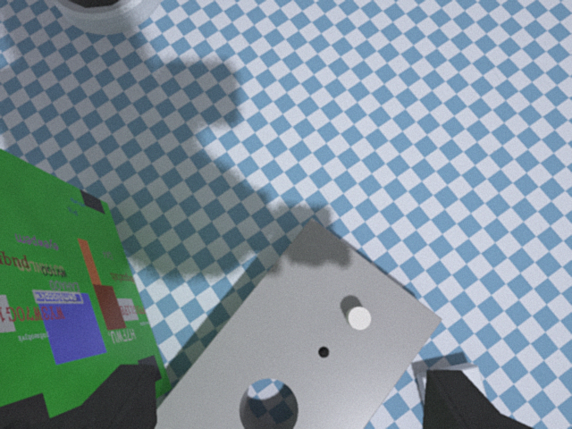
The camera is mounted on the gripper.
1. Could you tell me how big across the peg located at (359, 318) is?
approximately 12 millimetres
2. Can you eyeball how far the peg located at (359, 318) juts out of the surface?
approximately 14 millimetres
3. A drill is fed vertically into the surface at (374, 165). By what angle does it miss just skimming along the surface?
approximately 90 degrees
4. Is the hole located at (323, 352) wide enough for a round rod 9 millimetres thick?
no
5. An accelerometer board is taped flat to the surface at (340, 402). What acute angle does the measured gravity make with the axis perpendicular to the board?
approximately 0 degrees
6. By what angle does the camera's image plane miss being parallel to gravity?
approximately 78 degrees
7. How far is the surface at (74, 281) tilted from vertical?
approximately 0 degrees
